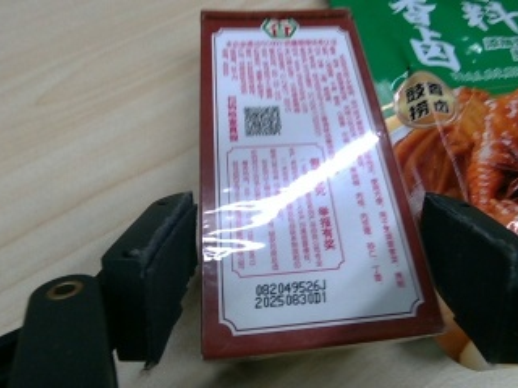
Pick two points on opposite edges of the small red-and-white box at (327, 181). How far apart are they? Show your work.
Real size ≈ 5.6 cm
Edge pixels: (199, 186), (400, 179)
Size in the image = √((400 - 199)² + (186 - 179)²) = 201 px
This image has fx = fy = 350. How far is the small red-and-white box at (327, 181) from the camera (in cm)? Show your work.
Depth = focal length × real size / size in the image = 350 × 5.6 / 201 = 9.8 cm
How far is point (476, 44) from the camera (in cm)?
14.8
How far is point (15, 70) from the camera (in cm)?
14.6
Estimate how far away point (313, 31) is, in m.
0.13
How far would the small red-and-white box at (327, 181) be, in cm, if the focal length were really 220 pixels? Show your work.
Depth = focal length × real size / size in the image = 220 × 5.6 / 201 = 6.1 cm
